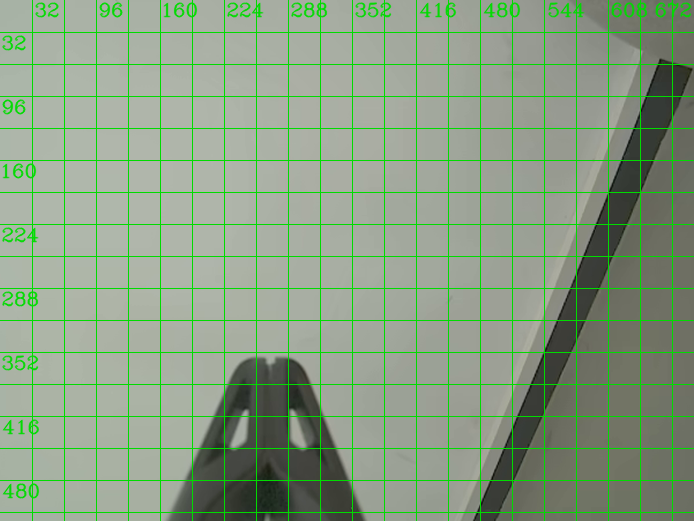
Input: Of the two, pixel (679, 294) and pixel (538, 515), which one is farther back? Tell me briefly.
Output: Pixel (538, 515) is farther.
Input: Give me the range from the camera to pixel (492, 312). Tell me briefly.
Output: I'd say 75.1cm.
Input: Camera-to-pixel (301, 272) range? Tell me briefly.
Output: I'd estimate 68.9cm.
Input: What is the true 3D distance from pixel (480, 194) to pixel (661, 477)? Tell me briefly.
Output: 37.8cm
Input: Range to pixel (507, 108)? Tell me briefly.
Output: About 65.3cm.
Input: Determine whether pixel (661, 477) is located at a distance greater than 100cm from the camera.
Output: no
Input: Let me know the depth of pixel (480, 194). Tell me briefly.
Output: 68.6cm, roughly.
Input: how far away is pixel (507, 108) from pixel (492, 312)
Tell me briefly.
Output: Straight line: 24.9cm.
